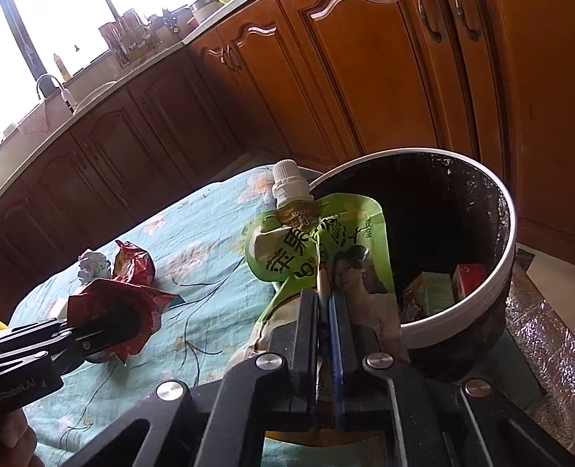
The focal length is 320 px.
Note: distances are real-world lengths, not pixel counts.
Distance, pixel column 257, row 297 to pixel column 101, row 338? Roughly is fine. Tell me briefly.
Looks like 15 cm.

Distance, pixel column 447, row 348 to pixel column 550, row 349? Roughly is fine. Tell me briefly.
Looks like 31 cm.

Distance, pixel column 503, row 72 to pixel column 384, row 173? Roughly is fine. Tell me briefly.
Looks like 35 cm.

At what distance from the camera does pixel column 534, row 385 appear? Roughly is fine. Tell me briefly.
It's about 27 cm away.

